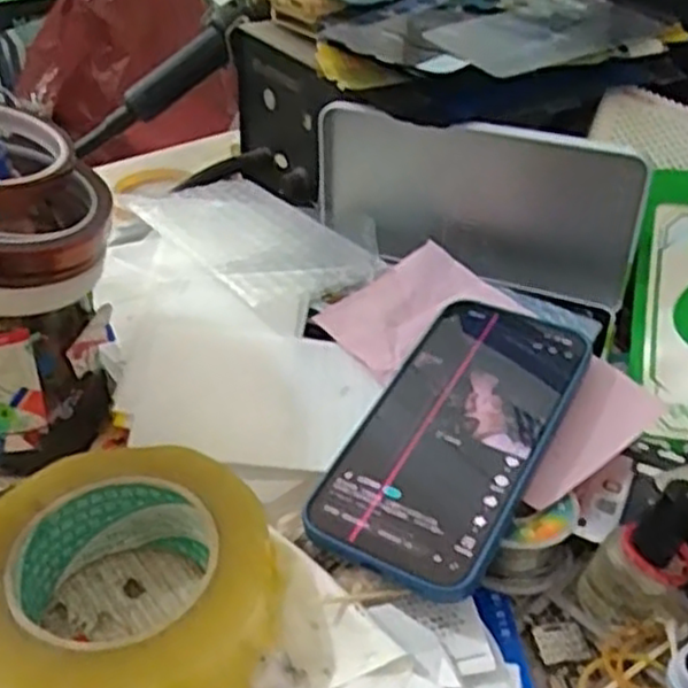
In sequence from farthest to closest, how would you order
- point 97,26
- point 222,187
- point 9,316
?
point 97,26 → point 222,187 → point 9,316

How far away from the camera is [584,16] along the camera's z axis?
1.701ft

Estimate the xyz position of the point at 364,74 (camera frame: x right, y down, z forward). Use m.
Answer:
(0.012, -0.156, 0.474)

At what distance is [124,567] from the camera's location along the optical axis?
38.2cm

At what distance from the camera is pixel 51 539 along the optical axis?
35.1 cm

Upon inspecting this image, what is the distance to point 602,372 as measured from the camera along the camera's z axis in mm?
421

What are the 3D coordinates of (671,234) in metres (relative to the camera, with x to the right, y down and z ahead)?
(0.185, -0.062, 0.471)

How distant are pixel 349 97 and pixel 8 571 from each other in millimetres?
317

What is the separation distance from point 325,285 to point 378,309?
32 mm

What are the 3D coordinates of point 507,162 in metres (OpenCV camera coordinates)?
(0.092, -0.103, 0.468)

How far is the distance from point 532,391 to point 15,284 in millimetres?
240

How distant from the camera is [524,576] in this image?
0.37m

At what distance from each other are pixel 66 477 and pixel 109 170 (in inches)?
16.24

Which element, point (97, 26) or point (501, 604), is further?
point (97, 26)

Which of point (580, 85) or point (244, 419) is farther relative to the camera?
point (580, 85)

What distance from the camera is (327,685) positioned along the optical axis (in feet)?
1.07

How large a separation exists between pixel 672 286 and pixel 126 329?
0.30 meters

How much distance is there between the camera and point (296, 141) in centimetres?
60.3

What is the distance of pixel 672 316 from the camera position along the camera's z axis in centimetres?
45.7

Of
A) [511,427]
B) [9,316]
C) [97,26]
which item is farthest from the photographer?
[97,26]

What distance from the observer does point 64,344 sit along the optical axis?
382 mm

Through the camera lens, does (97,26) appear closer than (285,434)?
No

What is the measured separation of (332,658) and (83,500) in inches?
4.92
